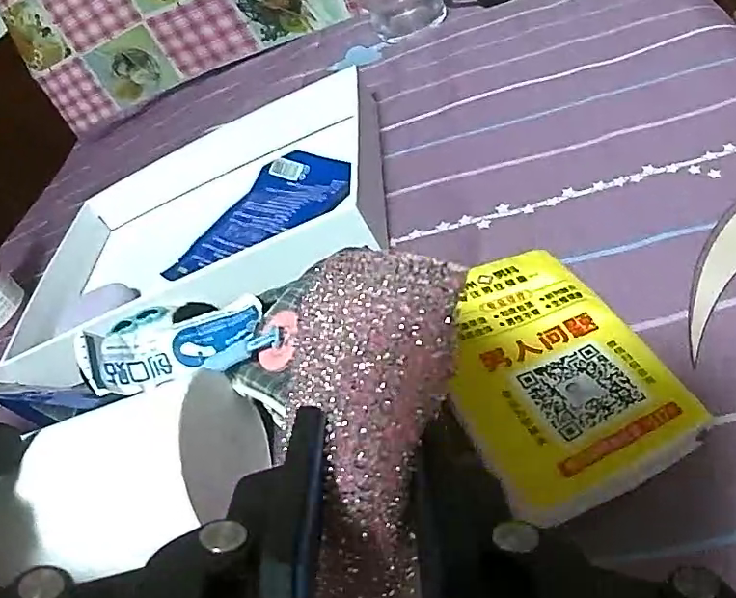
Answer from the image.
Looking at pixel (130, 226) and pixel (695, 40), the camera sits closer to pixel (695, 40).
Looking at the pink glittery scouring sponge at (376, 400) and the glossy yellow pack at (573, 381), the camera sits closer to the pink glittery scouring sponge.
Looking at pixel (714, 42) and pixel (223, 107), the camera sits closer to pixel (714, 42).
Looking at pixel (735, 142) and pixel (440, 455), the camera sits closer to pixel (440, 455).
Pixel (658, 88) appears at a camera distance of 0.30 m.
